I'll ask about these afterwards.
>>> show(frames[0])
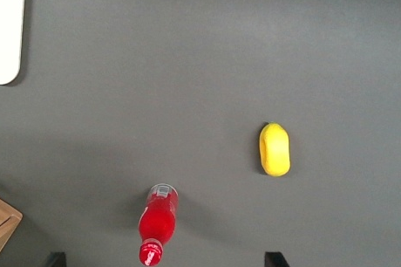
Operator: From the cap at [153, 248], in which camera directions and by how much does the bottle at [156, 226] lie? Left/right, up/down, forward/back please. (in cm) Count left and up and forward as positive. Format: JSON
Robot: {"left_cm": -0.1, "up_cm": 1.6, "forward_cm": 4.5}
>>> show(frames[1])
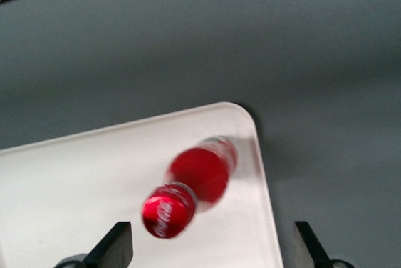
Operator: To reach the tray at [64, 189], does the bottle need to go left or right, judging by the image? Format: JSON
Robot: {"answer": "left"}
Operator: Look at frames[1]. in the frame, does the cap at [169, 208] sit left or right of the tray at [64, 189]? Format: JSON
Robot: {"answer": "right"}
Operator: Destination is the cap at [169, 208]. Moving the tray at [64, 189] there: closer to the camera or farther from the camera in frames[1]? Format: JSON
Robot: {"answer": "closer"}
